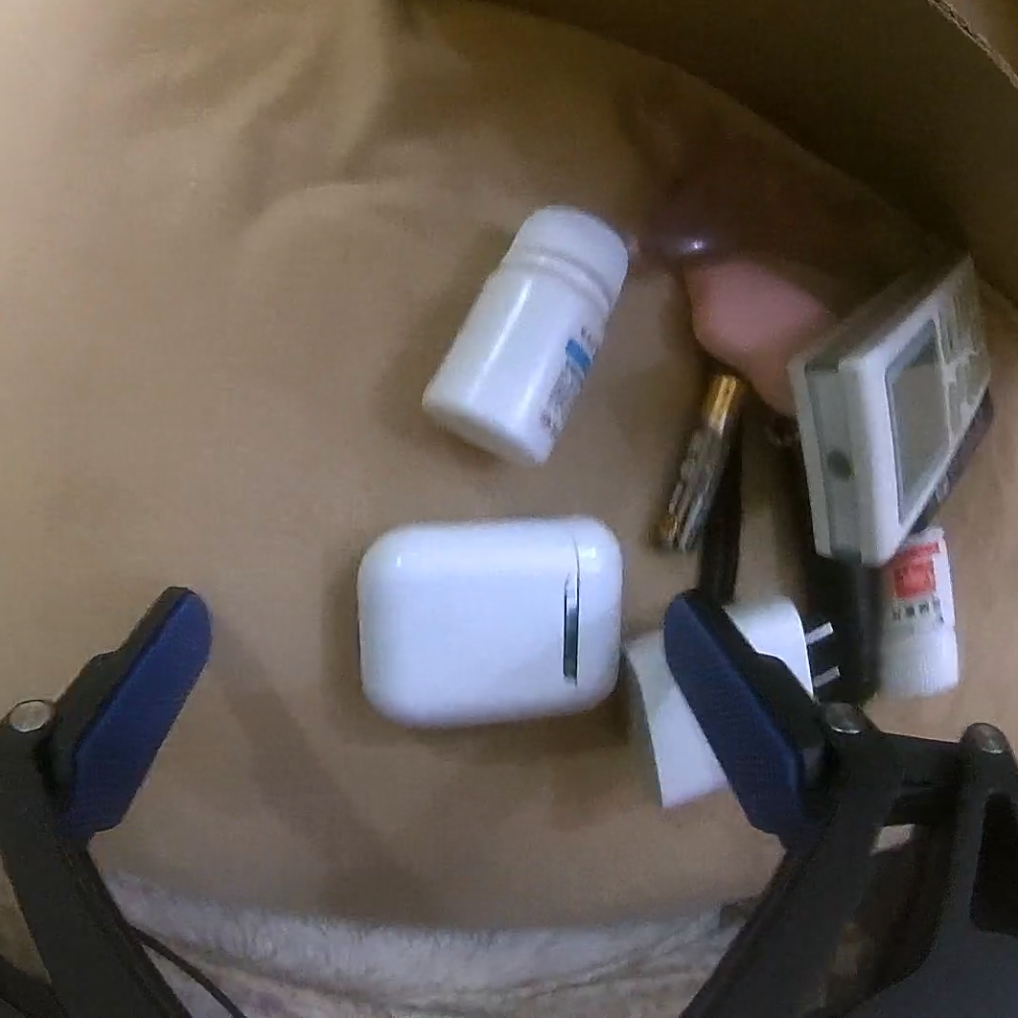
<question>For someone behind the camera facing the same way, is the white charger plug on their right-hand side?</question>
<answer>yes</answer>
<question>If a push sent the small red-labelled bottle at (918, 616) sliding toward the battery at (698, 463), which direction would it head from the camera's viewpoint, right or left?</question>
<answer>left</answer>
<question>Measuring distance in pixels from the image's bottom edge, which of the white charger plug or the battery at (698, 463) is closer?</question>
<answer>the white charger plug</answer>
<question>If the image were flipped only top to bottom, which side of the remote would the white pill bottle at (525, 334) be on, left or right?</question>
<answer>left</answer>
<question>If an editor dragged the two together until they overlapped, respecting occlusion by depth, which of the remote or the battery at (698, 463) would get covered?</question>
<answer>the battery</answer>
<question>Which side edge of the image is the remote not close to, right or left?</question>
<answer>left</answer>
